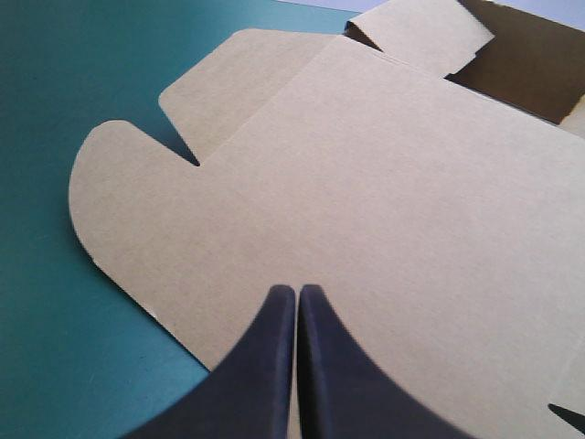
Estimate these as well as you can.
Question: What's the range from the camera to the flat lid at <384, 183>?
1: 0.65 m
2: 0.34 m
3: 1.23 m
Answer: 2

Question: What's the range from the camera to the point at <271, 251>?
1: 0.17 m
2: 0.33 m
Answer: 2

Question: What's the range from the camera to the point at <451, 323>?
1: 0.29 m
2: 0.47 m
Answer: 1

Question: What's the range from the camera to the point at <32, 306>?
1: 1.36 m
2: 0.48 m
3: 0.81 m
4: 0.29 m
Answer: 4

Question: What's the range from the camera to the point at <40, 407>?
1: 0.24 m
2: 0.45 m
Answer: 1

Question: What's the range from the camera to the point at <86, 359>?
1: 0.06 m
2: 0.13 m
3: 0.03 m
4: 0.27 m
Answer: 4

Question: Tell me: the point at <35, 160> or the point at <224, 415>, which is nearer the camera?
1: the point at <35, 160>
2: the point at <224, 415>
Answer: 2

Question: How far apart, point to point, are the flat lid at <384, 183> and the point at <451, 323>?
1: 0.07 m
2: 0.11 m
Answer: 2

